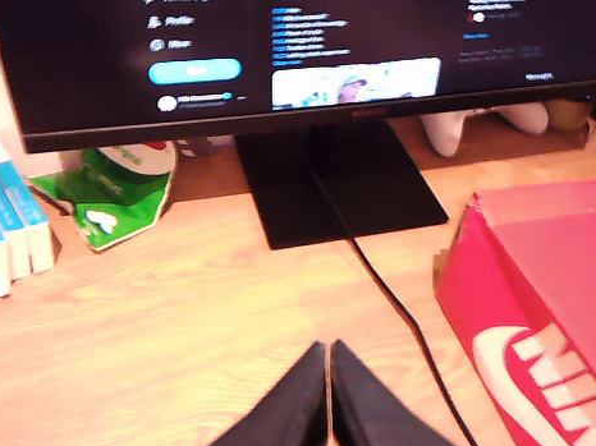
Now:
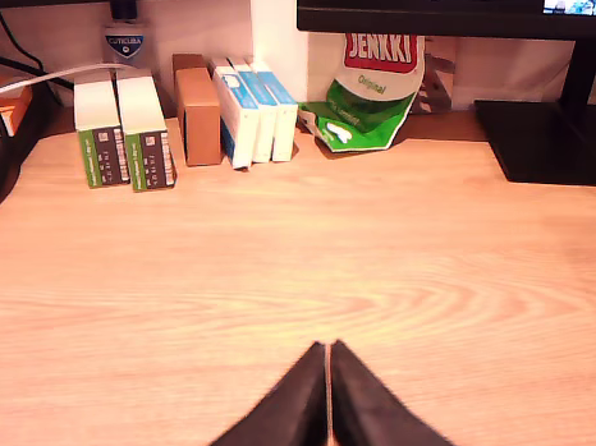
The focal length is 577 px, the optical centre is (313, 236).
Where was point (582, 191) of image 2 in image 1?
[331, 250]
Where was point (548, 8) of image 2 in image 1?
[276, 105]
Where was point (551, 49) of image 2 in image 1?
hidden
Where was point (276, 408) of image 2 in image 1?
on the gripper
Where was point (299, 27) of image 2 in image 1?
[30, 150]
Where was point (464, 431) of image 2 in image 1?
out of view
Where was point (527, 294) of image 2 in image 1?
hidden
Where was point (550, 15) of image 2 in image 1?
[280, 111]
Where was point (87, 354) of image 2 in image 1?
out of view
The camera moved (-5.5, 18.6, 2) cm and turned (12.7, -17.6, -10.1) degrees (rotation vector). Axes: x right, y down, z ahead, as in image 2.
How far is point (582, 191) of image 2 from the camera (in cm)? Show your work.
Same point in image 1: (331, 250)
Lens distortion: small
With the camera's turn undone = (331, 250) rotated by (-12.7, 17.6, 10.1) degrees = (504, 406)
Disparity in y = 406 − 191 = 215 px
Pixels from centre = 406 − 236 = 170 px
Depth = (focal length × move down − pixels from centre × move ahead) / disparity = (577 × 18.6 − 170 × 2) / 215 = (10732.2 − 340) / 215 = 10392.2 / 215 = 48.3 cm
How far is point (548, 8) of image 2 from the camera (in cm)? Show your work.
Same point in image 1: (276, 105)
Lens distortion: small
With the camera's turn undone = (276, 105) rotated by (-12.7, 17.6, 10.1) degrees = (467, 245)
Disparity in y = 245 − 8 = 237 px
Pixels from centre = 245 − 236 = 9 px
Depth = (focal length × move down − pixels from centre × move ahead) / disparity = (577 × 18.6 − 9 × 2) / 237 = (10732.2 − 18) / 237 = 10714.2 / 237 = 45.2 cm
